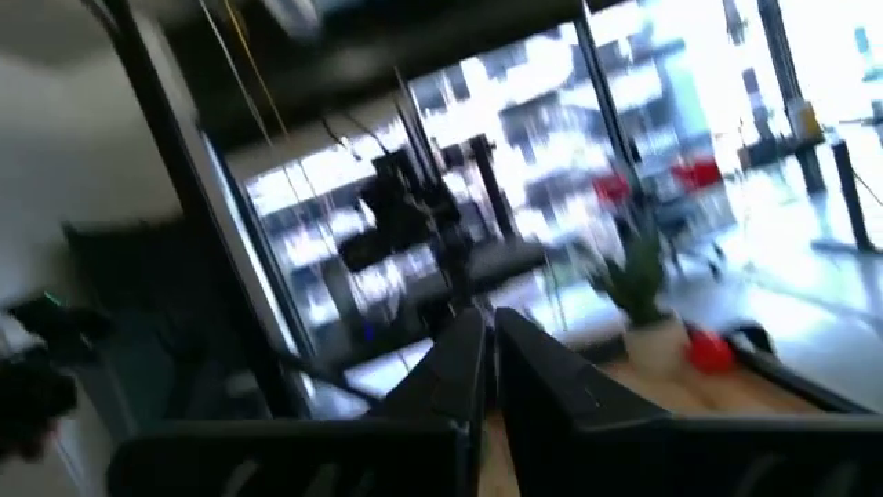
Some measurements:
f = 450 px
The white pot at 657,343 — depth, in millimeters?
I'd say 712 mm.
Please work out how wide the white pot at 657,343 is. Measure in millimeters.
Looks like 97 mm.
